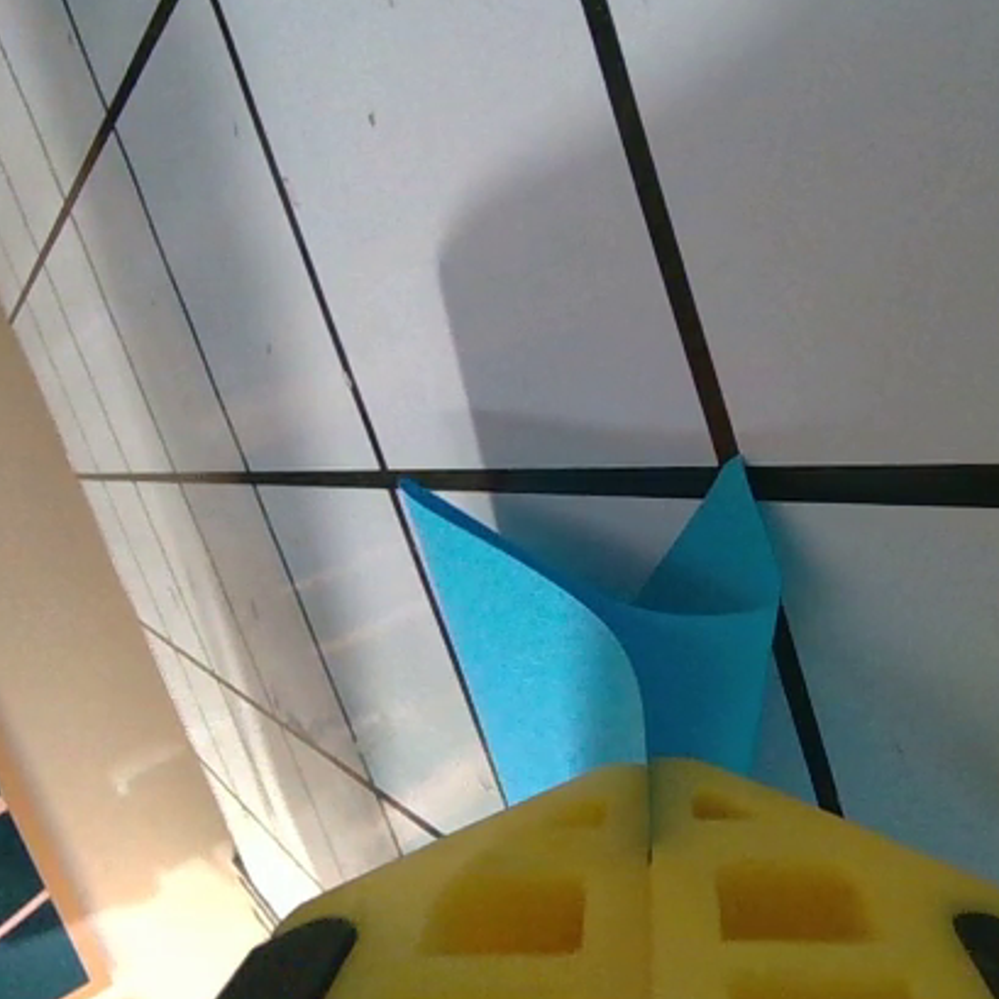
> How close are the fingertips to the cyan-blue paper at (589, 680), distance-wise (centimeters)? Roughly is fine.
about 2 cm
